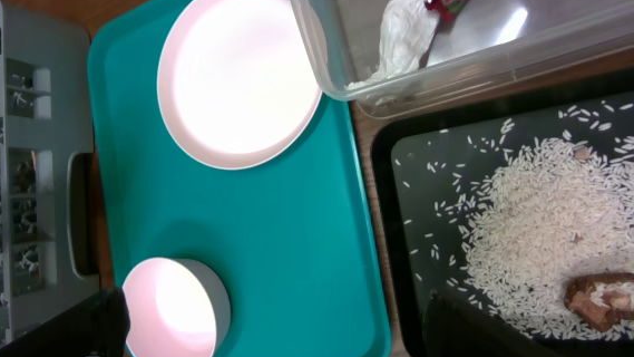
**Question:** how much distance between gripper fingers and the black tray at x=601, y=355
[centimetres] Tell me briefly.
**Answer:** Roughly 28.4 cm.

**Question:** how do i move the hand so it points straight at the red shiny snack wrapper, left/right and up/down
[centimetres] Answer in a sentence.
**Answer:** Translate 12.2 cm right and 7.7 cm up.

**Question:** In this picture, the bowl at x=174, y=290 is left of the gripper or right? Tell me briefly.
**Answer:** The bowl at x=174, y=290? left.

**Question:** What forward distance along the tool axis separates the fingertips from the bowl at x=174, y=290, in centimetres? Tell me briefly.
**Answer:** Close to 22.8 cm.

